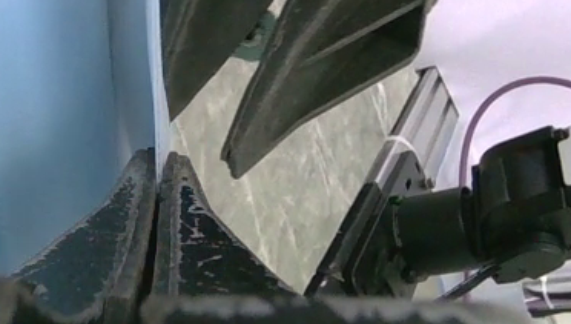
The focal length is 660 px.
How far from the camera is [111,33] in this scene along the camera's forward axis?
16.1cm

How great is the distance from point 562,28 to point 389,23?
1.862 feet

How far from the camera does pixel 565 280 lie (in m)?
0.826

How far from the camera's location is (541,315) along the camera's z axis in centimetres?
85.0

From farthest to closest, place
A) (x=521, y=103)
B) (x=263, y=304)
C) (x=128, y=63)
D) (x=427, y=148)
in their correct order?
(x=521, y=103) > (x=427, y=148) > (x=128, y=63) > (x=263, y=304)

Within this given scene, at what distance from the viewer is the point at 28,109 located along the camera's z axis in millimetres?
128

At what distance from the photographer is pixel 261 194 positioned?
419 mm

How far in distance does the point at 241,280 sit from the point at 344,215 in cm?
42.8

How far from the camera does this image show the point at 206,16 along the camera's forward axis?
20.5cm

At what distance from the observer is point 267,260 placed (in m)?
0.406

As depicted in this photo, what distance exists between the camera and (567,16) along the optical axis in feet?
2.338

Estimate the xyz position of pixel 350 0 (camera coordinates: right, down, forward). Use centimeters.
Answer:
(1.9, -4.8, 19.8)

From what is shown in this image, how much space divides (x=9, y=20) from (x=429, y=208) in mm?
440

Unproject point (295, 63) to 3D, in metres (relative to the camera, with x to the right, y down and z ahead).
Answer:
(0.002, -0.028, 0.189)

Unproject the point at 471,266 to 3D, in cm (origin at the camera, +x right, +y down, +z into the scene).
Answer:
(13.2, 7.4, 51.5)

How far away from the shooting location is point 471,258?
50.9cm

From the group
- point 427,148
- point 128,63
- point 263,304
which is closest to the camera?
point 263,304

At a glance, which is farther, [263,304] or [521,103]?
[521,103]

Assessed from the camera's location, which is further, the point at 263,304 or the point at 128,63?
the point at 128,63

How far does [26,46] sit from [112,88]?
4.1 cm

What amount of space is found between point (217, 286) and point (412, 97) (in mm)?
644

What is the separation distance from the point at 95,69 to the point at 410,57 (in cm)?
11.3
